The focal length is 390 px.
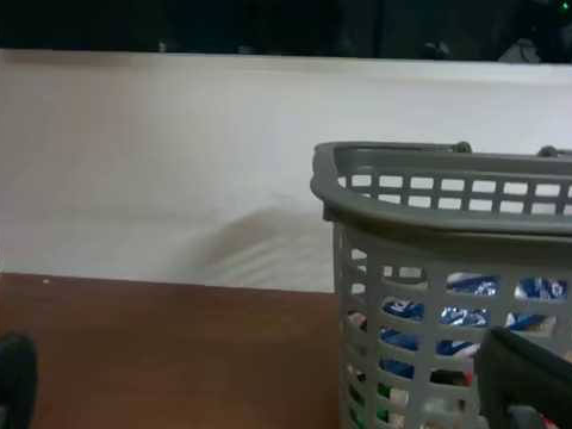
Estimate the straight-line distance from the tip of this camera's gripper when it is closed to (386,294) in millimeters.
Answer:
148

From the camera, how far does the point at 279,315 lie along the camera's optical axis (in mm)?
603

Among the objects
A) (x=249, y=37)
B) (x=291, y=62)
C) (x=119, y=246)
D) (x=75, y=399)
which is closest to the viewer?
(x=75, y=399)

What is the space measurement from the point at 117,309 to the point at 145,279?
0.097 m

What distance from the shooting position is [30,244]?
2.231ft

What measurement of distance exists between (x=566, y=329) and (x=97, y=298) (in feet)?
2.055

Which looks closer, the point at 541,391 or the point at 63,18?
the point at 541,391

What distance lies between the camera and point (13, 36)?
25.26 inches

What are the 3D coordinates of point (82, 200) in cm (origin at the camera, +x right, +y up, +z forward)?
(-34.7, 2.3, 65.3)

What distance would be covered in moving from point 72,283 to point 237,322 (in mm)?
319

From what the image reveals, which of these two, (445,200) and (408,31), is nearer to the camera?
(445,200)

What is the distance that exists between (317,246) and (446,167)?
0.267m

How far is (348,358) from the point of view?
281 millimetres

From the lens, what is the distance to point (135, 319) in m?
0.572

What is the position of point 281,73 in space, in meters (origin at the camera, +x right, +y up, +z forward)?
(-0.007, 0.214, 0.586)

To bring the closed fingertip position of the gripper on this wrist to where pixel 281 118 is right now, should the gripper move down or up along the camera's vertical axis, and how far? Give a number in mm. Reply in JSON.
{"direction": "up", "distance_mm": 183}

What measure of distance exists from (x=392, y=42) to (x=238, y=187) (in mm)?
336

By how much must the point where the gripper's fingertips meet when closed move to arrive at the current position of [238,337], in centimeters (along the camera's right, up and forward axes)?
(-6.5, -14.0, 45.0)

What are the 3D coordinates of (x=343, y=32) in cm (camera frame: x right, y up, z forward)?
(9.1, 28.8, 61.2)

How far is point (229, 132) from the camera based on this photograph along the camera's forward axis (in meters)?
0.612

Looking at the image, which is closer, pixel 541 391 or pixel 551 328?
pixel 541 391

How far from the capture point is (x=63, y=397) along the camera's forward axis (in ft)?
0.255

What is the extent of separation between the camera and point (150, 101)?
0.605 meters

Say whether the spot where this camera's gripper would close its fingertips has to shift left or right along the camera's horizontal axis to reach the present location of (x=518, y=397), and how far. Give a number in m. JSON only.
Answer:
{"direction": "right", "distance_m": 0.054}

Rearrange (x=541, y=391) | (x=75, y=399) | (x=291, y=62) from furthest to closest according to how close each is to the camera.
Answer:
(x=291, y=62) > (x=75, y=399) > (x=541, y=391)

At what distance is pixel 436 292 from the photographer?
21.6 cm

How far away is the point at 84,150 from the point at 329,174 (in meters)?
0.514
